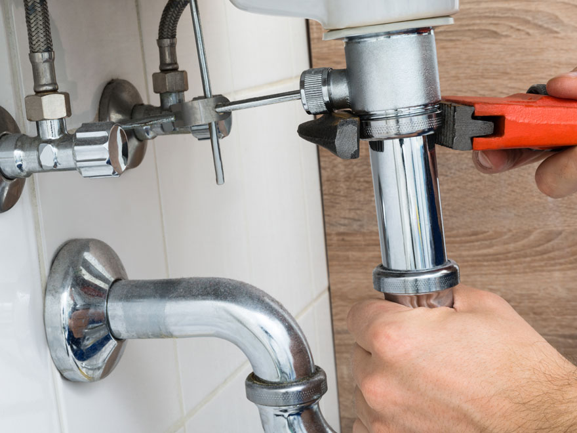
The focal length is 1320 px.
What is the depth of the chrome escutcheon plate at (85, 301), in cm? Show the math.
Opposite edges: (87, 238), (82, 382)
True size ≈ 7.5 cm
Size in the image = sqrt((87 - 82)^2 + (382 - 238)^2) = 144 px
Depth = focal length * true size / size in the image = 1320 * 7.5 / 144 = 68.8 cm
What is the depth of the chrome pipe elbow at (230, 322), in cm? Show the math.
Opposite edges: (107, 296), (311, 355)
True size ≈ 10.7 cm
Size in the image = sqrt((311 - 107)^2 + (355 - 296)^2) = 212 px
Depth = focal length * true size / size in the image = 1320 * 10.7 / 212 = 66.6 cm
